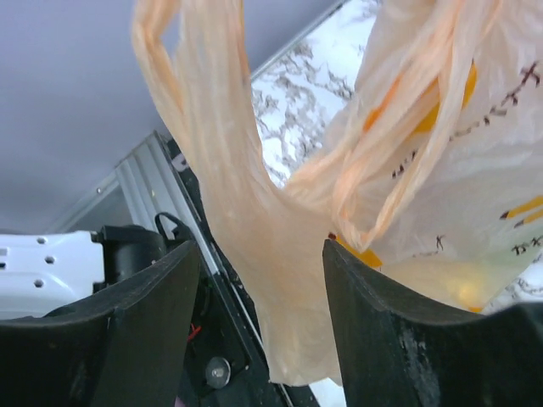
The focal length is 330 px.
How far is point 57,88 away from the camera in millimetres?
430

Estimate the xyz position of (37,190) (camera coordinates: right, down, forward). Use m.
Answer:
(-0.372, -0.024, 0.519)

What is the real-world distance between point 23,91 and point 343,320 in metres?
0.49

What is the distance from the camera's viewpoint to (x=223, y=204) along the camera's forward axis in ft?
0.48

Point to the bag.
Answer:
[254, 195]

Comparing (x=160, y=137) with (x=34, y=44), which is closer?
(x=34, y=44)

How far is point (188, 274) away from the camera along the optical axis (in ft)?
0.42

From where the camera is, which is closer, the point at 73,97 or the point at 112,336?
the point at 112,336

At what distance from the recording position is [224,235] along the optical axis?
0.16 metres

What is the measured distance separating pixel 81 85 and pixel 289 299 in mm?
428

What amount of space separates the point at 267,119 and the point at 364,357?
0.40 meters

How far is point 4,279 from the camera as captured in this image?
0.705 ft

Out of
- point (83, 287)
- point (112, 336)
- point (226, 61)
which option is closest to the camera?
point (112, 336)

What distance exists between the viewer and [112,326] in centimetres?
6.9

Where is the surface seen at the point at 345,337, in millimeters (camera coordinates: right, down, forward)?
(22, 41, 104)

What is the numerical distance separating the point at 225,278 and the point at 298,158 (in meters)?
0.17

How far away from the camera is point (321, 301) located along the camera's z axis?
185mm

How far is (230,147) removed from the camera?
136 mm
